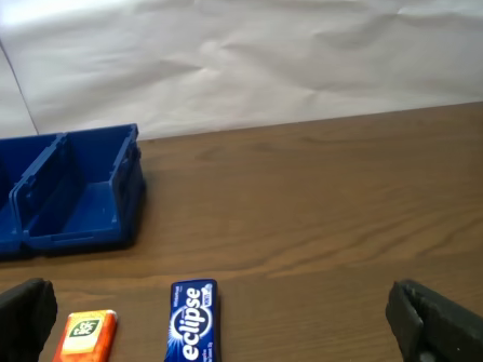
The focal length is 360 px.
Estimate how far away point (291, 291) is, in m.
0.31
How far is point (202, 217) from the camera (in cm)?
41.3
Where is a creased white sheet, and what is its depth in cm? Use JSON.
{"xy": [193, 52], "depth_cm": 55.1}
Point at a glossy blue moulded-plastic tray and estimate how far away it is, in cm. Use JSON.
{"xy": [40, 192], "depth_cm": 37.6}
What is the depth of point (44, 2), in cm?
50.1
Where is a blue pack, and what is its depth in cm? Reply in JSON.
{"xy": [193, 318], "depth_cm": 26.6}
